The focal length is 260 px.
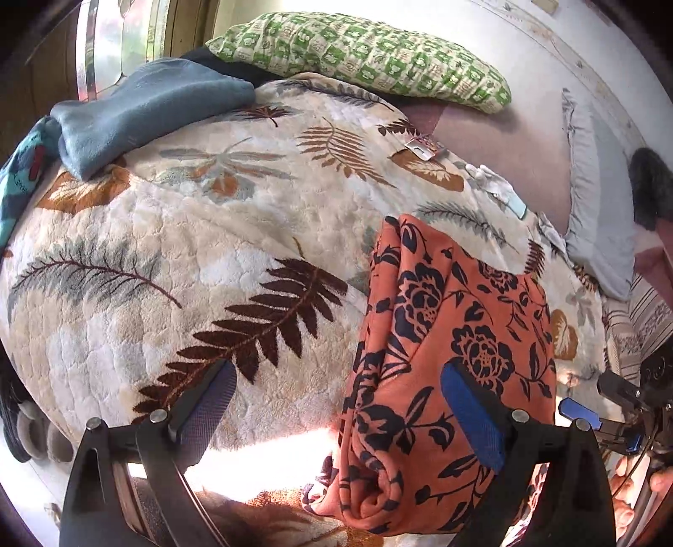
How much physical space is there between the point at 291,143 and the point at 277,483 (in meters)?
0.38

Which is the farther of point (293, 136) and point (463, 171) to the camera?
point (463, 171)

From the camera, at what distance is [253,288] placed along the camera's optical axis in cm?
18.6

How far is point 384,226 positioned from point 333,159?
16.7 centimetres

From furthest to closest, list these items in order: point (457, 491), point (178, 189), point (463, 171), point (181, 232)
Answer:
1. point (463, 171)
2. point (178, 189)
3. point (181, 232)
4. point (457, 491)

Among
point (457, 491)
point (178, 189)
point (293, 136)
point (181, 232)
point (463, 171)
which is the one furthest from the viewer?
point (463, 171)

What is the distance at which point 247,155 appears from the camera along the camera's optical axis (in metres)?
0.28

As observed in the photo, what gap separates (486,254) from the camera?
1.091 feet

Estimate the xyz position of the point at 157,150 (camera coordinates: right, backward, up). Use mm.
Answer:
(-228, -235, 178)

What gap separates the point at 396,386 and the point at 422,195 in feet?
1.00

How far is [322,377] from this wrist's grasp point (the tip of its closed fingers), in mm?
52

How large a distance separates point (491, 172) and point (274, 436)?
605 millimetres

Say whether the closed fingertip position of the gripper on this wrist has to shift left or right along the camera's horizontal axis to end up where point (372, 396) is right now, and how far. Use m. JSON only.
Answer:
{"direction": "right", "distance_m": 0.021}

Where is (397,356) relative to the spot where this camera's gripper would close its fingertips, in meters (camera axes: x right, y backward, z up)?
(0.038, -0.020, -0.006)

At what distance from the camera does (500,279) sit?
0.24 metres

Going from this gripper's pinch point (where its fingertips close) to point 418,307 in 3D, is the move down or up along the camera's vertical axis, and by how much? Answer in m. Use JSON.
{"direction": "up", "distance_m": 0.023}

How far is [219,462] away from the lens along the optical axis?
0.403 ft

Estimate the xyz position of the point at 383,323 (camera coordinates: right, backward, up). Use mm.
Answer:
(31, -166, -22)

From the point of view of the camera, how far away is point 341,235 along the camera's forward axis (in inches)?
9.90

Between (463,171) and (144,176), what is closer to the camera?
(144,176)

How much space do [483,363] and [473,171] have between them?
0.46 metres

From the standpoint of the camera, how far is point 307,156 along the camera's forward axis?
12.07 inches

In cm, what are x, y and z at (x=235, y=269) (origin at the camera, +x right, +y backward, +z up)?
(-7.7, -18.8, 1.6)

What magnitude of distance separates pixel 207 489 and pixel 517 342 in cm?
27.2

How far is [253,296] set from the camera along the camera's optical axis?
7.25 inches

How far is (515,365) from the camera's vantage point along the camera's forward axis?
0.18 m

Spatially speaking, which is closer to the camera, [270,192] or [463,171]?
[270,192]
